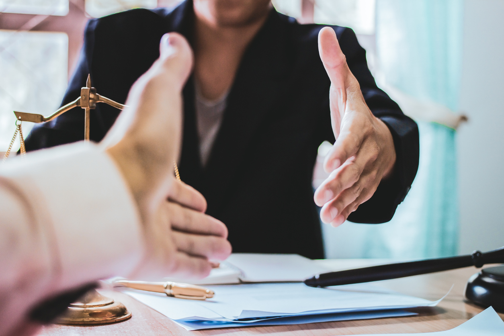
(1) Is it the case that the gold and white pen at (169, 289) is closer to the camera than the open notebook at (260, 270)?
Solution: yes
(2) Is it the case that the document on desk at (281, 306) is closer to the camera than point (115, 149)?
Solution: no
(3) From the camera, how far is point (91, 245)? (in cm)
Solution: approx. 28.0 centimeters
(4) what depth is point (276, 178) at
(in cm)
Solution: approx. 91.3 centimeters
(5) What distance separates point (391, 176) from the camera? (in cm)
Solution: approx. 59.3 centimeters
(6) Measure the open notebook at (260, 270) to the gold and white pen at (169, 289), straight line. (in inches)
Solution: approx. 6.6 inches
